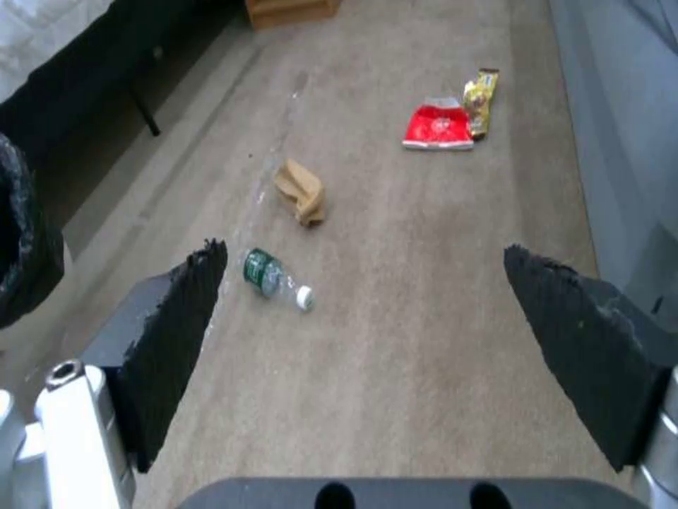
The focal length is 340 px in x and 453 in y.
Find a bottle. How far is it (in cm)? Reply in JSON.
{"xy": [265, 271], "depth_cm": 67.0}
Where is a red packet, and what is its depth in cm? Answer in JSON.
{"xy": [438, 124], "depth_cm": 84.0}
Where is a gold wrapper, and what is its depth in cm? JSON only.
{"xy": [479, 90], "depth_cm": 89.6}
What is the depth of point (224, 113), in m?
1.21
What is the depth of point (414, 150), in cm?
86.3
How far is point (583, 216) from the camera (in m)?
0.64
